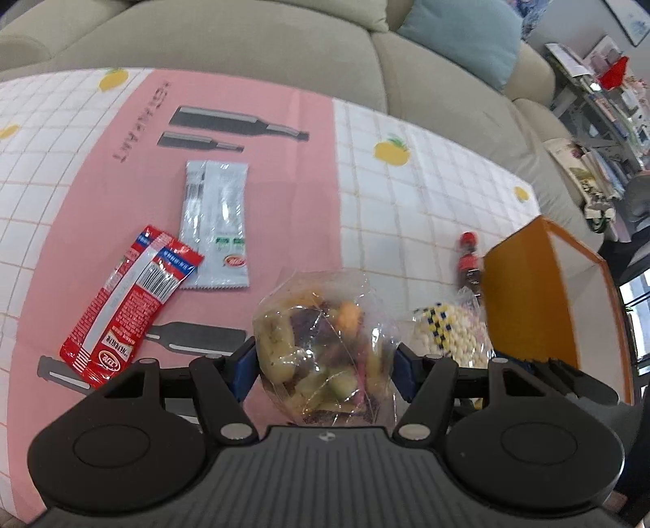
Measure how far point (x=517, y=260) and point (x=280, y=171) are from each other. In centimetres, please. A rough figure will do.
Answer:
My estimate is 27 centimetres.
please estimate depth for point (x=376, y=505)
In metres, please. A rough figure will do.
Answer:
Estimated at 0.04 metres.
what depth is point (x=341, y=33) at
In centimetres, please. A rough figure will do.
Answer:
About 54 centimetres.
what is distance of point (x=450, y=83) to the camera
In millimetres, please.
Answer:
It's roughly 615 millimetres from the lens.
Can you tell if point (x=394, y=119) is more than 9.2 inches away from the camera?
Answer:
yes
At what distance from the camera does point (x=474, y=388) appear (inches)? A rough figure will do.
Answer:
3 inches or so.
